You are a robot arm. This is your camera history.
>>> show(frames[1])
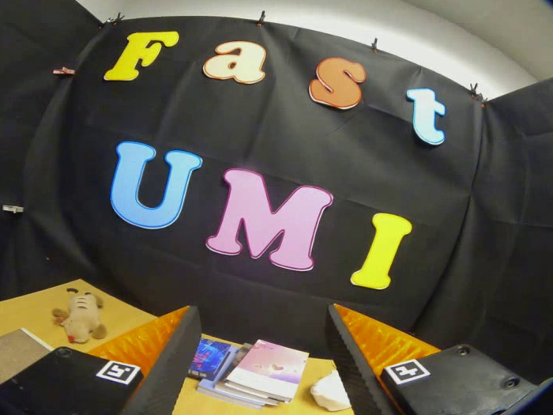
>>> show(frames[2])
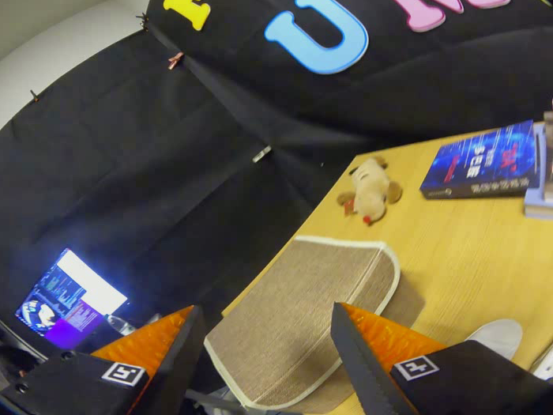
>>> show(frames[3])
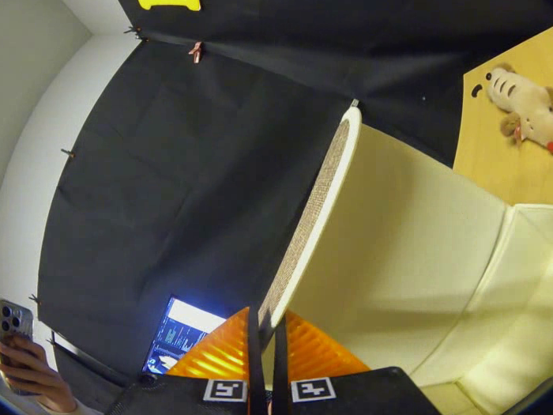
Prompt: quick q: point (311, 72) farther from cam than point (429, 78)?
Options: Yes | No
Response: Yes

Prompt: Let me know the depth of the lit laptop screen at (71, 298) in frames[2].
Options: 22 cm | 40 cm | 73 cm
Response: 73 cm

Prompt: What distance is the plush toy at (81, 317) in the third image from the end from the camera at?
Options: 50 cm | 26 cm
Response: 50 cm

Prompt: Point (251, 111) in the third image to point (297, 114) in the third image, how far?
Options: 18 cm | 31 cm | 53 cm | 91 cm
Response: 18 cm

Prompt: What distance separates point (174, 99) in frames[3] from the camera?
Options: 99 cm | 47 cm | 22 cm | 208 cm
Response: 99 cm

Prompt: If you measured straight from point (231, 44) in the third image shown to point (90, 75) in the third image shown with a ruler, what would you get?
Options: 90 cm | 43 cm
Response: 90 cm

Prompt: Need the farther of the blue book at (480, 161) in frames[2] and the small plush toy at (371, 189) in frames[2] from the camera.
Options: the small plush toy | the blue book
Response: the small plush toy

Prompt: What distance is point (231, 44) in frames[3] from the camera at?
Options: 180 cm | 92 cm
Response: 92 cm

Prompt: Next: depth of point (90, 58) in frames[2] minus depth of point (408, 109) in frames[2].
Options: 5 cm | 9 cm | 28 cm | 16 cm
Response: 28 cm

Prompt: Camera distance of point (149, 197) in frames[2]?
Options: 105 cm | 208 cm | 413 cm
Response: 105 cm

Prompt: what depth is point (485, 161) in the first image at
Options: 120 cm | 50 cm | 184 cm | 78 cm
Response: 78 cm

